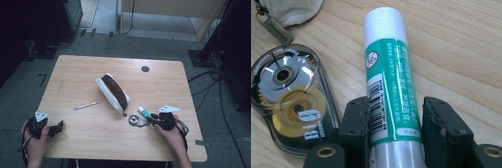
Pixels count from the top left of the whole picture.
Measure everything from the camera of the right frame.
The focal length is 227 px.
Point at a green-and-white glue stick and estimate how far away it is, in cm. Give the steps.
Pixel: (389, 81)
Endpoints: (368, 97), (416, 95)
Span in pixels = sqrt((416 - 368)^2 + (97 - 95)^2) = 48 px
Physical span ≈ 2.1 cm
Distance = focal length * physical span / span in pixels = 227 * 2.1 / 48 = 9.9 cm
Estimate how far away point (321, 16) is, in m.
0.18
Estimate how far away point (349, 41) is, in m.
0.16
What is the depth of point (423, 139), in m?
0.09
